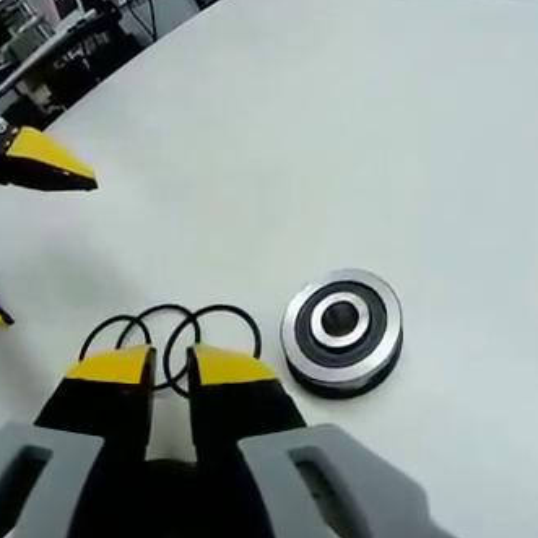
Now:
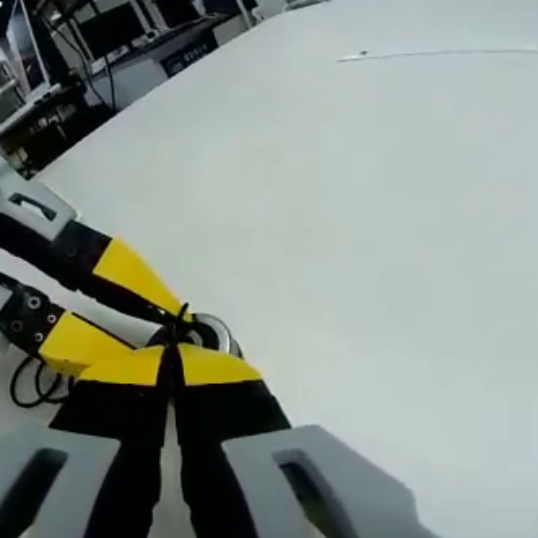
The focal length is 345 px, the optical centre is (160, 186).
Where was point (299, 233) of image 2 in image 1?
[431, 173]
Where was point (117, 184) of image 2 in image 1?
[180, 110]
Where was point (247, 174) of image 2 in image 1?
[348, 101]
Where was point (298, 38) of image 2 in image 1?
out of view
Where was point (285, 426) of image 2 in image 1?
on the gripper
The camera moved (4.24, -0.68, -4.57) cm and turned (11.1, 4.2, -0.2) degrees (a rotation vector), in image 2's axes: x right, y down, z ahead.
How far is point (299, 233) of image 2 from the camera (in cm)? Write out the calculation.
Same point in image 1: (431, 173)
Lens distortion: too large to triangulate
Depth ≈ 18.3 cm
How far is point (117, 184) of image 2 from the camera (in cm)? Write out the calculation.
Same point in image 1: (180, 110)
Lens distortion: small
Corrected for the turn = (180, 110) rotated by (-11.1, -4.2, 0.2) degrees = (155, 178)
Disparity in x = 155 - 117 = 38 px
Pixels from centre = 155 - 160 = -5 px
Depth = (focal length · move right - pixels from centre · move ahead) / disparity = (345 · 4.24 - (-5) · (-4.57)) / 38 = (1462.8 - 22.85) / 38 = 1439.95 / 38 = 37.9 cm
